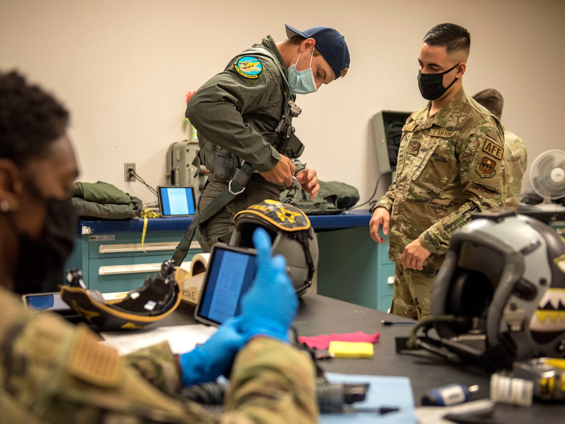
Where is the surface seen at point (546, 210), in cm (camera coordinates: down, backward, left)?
(-1, -384, -191)

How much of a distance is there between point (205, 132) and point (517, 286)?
1227 millimetres

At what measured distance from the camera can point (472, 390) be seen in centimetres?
88

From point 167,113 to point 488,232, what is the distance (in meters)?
2.94

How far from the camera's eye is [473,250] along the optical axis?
1132mm

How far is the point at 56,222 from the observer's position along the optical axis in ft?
2.26

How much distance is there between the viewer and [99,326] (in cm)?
127

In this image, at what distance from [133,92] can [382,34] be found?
6.78 ft

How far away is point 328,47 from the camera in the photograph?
220cm

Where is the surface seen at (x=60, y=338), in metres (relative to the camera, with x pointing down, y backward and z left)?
(0.14, -0.56, 0.24)

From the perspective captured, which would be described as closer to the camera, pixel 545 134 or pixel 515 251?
pixel 515 251

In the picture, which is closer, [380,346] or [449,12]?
[380,346]

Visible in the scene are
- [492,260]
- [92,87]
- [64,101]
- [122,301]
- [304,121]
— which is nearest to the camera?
[64,101]

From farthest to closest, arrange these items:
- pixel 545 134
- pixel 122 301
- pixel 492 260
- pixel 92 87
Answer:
1. pixel 545 134
2. pixel 92 87
3. pixel 122 301
4. pixel 492 260

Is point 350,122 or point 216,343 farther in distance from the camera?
point 350,122

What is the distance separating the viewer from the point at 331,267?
389 centimetres

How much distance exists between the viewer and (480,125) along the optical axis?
1929 mm

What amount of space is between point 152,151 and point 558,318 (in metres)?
3.04

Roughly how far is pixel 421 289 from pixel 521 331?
3.41ft

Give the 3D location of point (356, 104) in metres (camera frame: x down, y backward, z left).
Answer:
(-0.86, -4.24, -0.60)

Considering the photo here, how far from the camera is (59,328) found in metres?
0.58

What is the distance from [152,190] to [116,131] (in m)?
0.45

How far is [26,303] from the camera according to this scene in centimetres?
138
